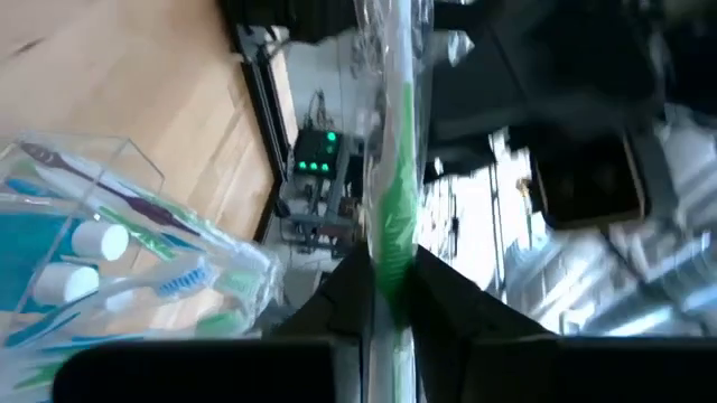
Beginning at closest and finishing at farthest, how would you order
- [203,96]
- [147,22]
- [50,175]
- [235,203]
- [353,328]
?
[353,328]
[50,175]
[147,22]
[203,96]
[235,203]

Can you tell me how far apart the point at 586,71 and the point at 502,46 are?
0.033 meters

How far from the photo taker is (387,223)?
9.2 cm

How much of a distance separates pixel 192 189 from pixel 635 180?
1.514 feet

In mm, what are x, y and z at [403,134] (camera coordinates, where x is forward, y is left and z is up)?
(90, -12, 16)

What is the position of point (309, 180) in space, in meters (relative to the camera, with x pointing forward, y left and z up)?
(4.055, 0.523, 0.202)

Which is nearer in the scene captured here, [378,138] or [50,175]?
[378,138]

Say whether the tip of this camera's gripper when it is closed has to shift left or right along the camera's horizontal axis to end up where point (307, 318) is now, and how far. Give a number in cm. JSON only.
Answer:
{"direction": "left", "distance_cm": 1.9}

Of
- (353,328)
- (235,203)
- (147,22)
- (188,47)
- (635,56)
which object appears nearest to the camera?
(353,328)

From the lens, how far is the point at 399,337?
3.73 inches

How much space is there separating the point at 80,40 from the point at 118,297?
21.1cm

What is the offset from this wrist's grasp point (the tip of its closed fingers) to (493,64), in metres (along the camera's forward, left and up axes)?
(0.026, -0.041, 0.069)

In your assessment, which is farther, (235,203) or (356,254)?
(235,203)

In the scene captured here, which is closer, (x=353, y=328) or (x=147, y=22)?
(x=353, y=328)

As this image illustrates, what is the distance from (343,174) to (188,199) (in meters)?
3.370

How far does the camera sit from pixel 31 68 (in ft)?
0.834

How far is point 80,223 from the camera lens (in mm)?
231

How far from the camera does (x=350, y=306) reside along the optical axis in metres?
0.068

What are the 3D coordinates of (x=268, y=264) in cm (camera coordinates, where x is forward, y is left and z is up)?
(29.0, 7.0, -5.2)

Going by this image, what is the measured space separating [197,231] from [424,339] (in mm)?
225

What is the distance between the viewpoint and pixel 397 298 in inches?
3.67

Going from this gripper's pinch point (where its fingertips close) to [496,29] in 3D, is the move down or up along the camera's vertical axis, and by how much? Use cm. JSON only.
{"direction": "up", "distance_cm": 8.4}

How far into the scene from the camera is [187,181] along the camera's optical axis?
0.461 metres

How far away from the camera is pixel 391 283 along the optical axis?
0.302 feet

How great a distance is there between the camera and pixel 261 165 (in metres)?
0.709

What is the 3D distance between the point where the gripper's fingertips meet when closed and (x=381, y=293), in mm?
19

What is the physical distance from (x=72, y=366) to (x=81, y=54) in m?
0.349
